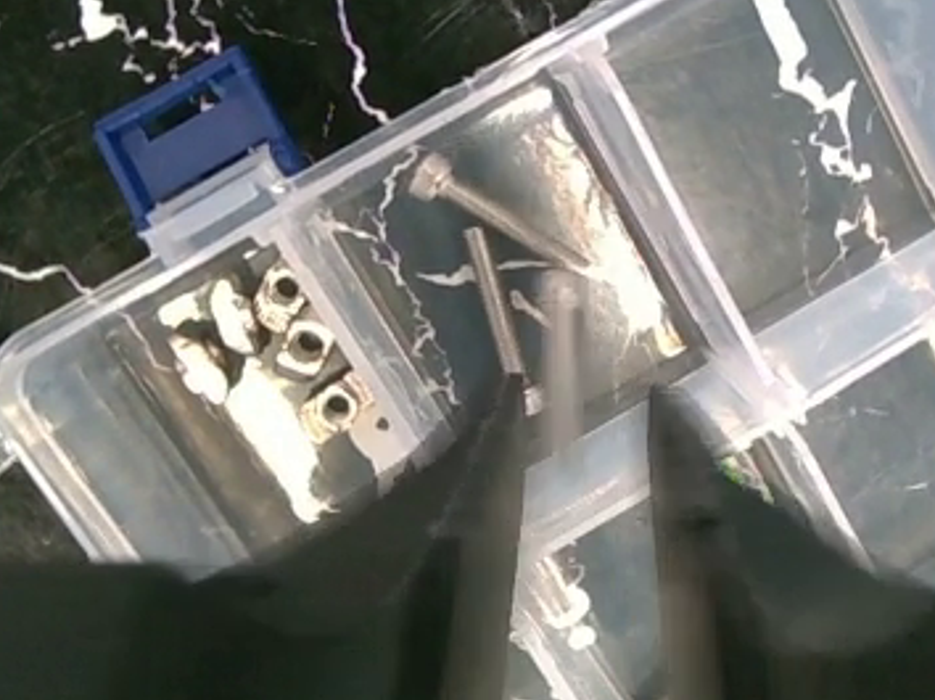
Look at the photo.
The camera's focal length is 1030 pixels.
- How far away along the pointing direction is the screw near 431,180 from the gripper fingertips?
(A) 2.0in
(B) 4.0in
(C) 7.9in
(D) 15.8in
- A
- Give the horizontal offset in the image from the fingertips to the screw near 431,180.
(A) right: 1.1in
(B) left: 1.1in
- B
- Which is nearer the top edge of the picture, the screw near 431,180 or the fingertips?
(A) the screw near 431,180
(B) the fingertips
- A
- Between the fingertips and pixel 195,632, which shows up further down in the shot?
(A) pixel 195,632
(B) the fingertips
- A
